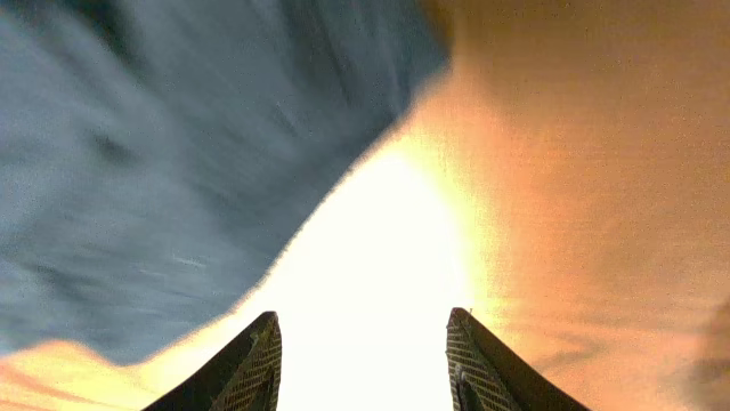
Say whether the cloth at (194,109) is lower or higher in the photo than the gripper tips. higher
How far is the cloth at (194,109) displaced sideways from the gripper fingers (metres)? left by 0.077 m
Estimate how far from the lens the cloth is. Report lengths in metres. 0.168 m
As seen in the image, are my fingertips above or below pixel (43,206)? below
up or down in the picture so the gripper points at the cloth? up
